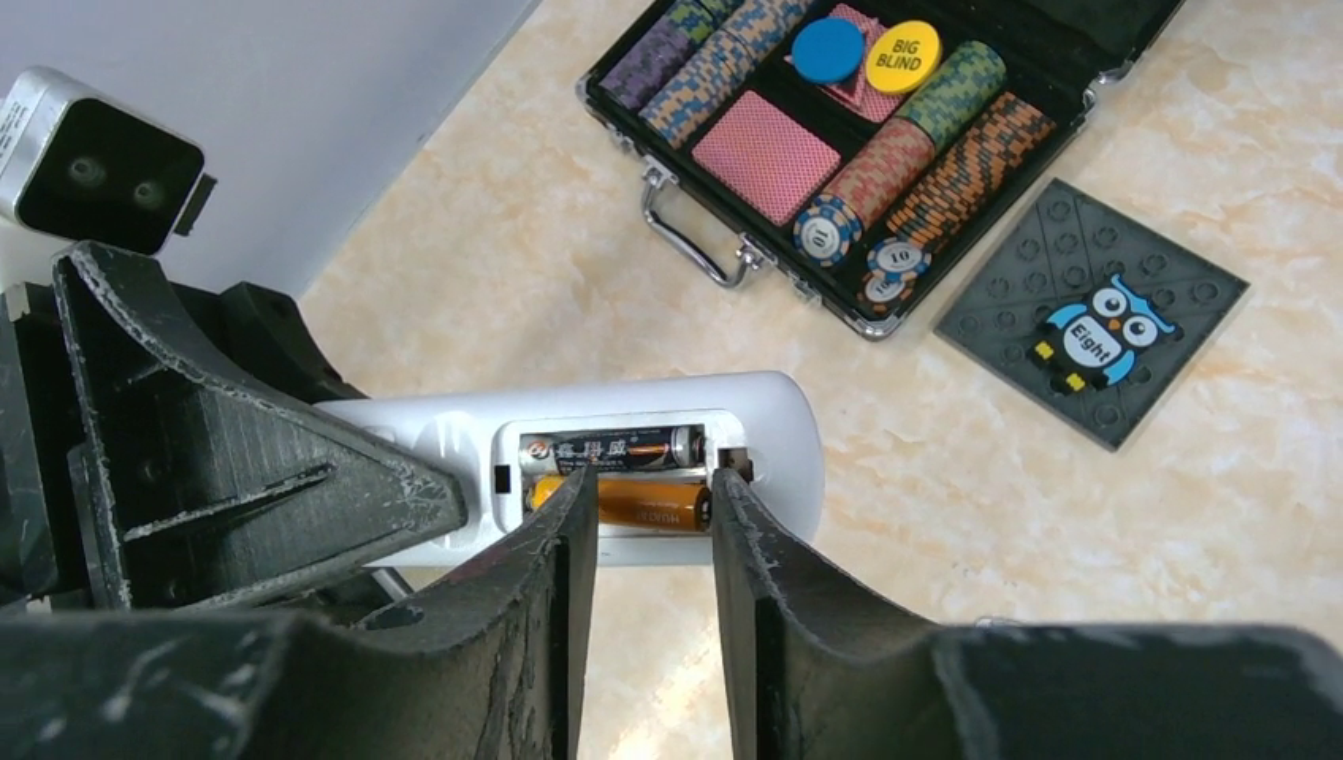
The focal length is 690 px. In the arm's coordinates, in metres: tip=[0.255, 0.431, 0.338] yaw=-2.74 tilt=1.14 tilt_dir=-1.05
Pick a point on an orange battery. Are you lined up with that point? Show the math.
Orange battery: at (646, 507)
Where the gripper would land if lowered vertically: (657, 480)
Error right in the image ≈ -0.003 m
Error up in the image ≈ -0.006 m
Image right, in the arm's axes = (cos(yaw), sin(yaw)) = (cos(-2.74), sin(-2.74)) = (-0.920, -0.391)
Image up, in the arm's axes = (-sin(yaw), cos(yaw)) = (0.391, -0.920)
Move = error right × image right + error up × image up = -0.003 × (-0.920, -0.391) + (-0.006) × (0.391, -0.920) = (0.000, 0.007) m
Target = tip + move = (0.255, 0.431) + (0.000, 0.007) = (0.255, 0.438) m
Distance to move = √(0.000² + 0.007²) = 0.007 m
Lined up (within 0.02 m)? 0.007 < 0.02, so yes
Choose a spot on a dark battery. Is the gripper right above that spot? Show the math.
Dark battery: at (615, 453)
Where the gripper would land if lowered vertically: (657, 480)
Error right in the image ≈ -0.010 m
Error up in the image ≈ 0.007 m
Image right, in the arm's axes = (cos(yaw), sin(yaw)) = (cos(-2.74), sin(-2.74)) = (-0.920, -0.391)
Image up, in the arm's axes = (-sin(yaw), cos(yaw)) = (0.391, -0.920)
Move = error right × image right + error up × image up = -0.010 × (-0.920, -0.391) + 0.007 × (0.391, -0.920) = (0.012, -0.003) m
Target = tip + move = (0.255, 0.431) + (0.012, -0.003) = (0.267, 0.428) m
Distance to move = √(0.012² + (-0.003)²) = 0.012 m
Lined up (within 0.02 m)? 0.012 < 0.02, so yes
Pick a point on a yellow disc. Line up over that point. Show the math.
Yellow disc: at (903, 56)
Where the gripper would land if lowered vertically: (657, 480)
Error right in the image ≈ 0.100 m
Error up in the image ≈ 0.313 m
Image right, in the arm's axes = (cos(yaw), sin(yaw)) = (cos(-2.74), sin(-2.74)) = (-0.920, -0.391)
Image up, in the arm's axes = (-sin(yaw), cos(yaw)) = (0.391, -0.920)
Move = error right × image right + error up × image up = 0.100 × (-0.920, -0.391) + 0.313 × (0.391, -0.920) = (0.030, -0.327) m
Target = tip + move = (0.255, 0.431) + (0.030, -0.327) = (0.285, 0.104) m
Distance to move = √(0.030² + (-0.327)²) = 0.328 m
Lined up to begin with (within 0.02 m)? 0.328 ≥ 0.02, so no
